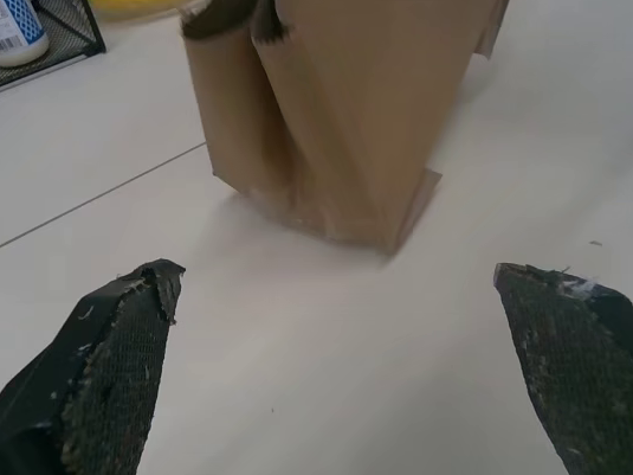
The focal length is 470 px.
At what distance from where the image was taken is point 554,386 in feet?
0.271

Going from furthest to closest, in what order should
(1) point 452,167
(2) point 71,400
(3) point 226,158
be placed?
1. (1) point 452,167
2. (3) point 226,158
3. (2) point 71,400

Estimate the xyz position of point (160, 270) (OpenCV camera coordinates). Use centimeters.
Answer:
(-3.2, 0.7, 9.5)

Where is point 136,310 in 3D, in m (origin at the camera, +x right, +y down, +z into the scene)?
(-0.031, 0.013, 0.080)

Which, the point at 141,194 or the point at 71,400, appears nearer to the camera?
the point at 71,400

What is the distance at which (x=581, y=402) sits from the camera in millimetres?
75

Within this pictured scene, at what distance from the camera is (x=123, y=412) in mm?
72

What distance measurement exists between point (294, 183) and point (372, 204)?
3.8 cm

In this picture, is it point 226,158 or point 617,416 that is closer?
point 617,416

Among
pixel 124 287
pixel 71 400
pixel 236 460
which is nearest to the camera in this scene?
pixel 71 400

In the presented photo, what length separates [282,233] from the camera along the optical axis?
0.251 metres

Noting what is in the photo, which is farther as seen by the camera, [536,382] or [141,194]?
[141,194]

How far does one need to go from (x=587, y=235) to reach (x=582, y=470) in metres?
0.191

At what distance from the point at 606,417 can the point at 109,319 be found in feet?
0.249

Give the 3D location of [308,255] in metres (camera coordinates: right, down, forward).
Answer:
(-0.005, 0.009, 0.240)

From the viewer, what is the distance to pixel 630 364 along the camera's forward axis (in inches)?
2.54

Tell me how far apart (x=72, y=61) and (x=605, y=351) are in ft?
1.613

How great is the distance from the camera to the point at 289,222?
0.257 m

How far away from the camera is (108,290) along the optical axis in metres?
0.080

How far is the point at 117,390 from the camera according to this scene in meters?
0.070

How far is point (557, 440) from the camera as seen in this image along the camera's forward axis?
0.268ft

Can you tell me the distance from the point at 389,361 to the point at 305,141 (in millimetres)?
95

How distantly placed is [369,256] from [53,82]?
34.6 centimetres
